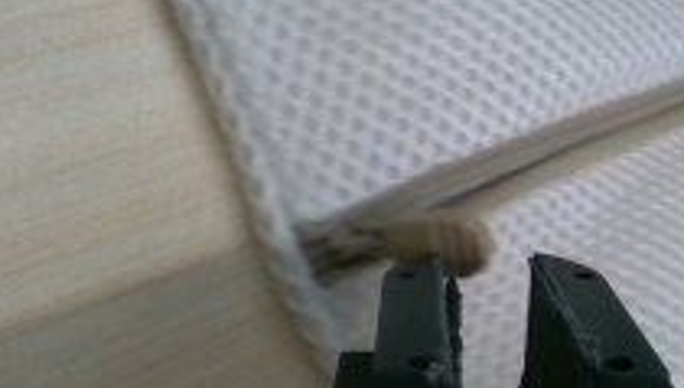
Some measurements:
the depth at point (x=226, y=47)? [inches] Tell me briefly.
In camera coordinates, point (x=226, y=47) has a depth of 5.3 inches.
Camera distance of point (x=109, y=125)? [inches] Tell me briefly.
Point (x=109, y=125) lies at roughly 4.9 inches from the camera.
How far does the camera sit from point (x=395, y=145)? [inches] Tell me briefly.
Looking through the camera, point (x=395, y=145) is about 5.1 inches away.
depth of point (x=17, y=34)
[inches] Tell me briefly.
Point (x=17, y=34) is at a depth of 4.8 inches.
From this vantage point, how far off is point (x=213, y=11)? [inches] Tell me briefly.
The camera's distance to point (x=213, y=11) comes out to 5.3 inches.
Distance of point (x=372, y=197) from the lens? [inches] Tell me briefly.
From the lens, point (x=372, y=197) is about 4.9 inches away.
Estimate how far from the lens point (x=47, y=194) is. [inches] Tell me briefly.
The camera depth at point (x=47, y=194) is 4.6 inches.
